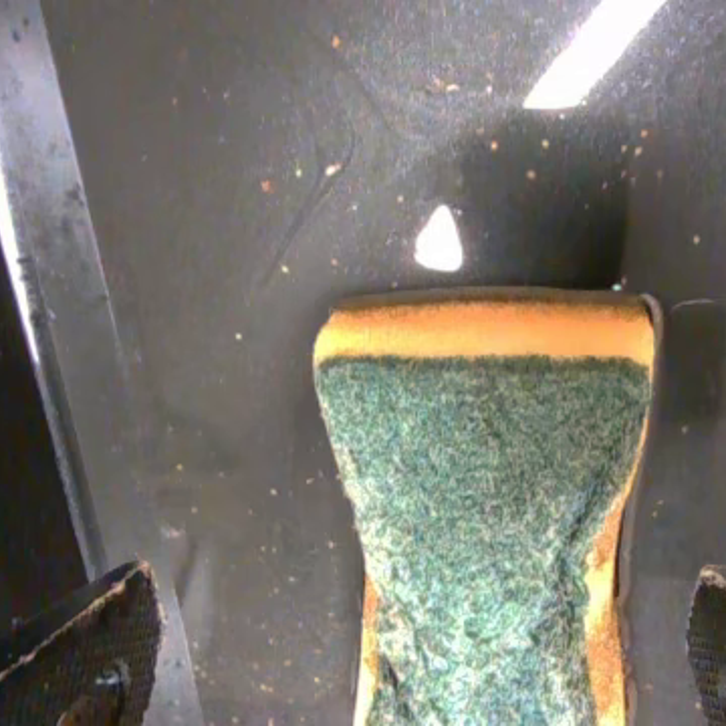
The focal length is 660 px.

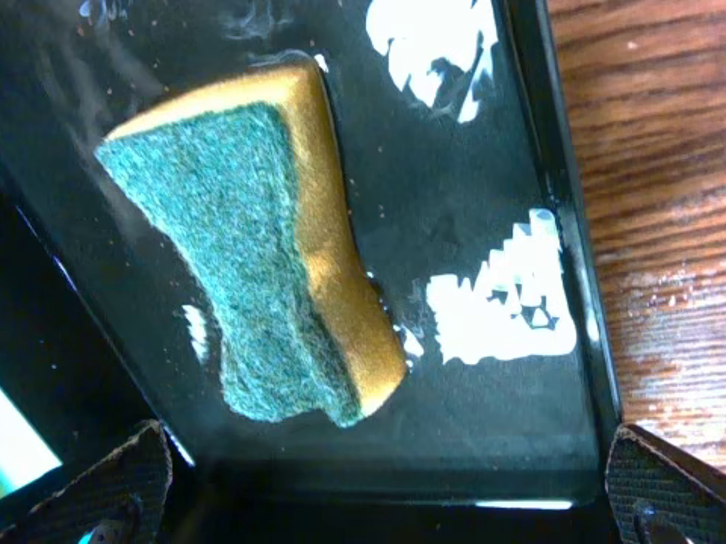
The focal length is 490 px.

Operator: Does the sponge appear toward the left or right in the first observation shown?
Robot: right
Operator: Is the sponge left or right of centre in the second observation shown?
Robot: left
